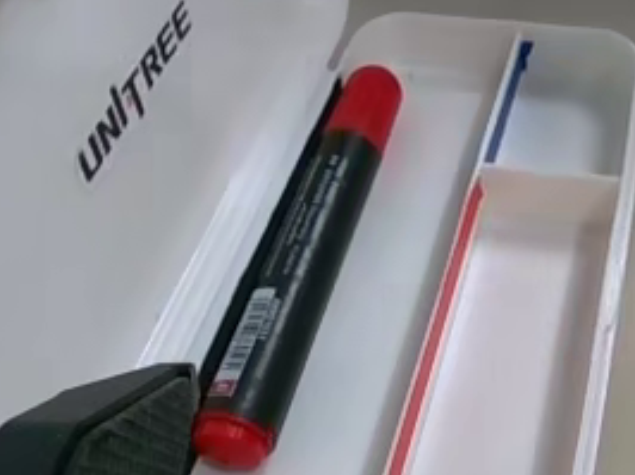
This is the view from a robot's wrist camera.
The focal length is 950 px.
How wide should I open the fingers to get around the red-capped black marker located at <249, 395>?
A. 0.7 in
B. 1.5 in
A.
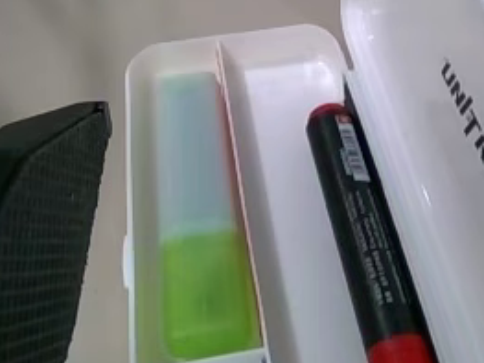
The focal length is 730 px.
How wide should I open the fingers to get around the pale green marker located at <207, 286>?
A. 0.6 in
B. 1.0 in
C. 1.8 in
B.
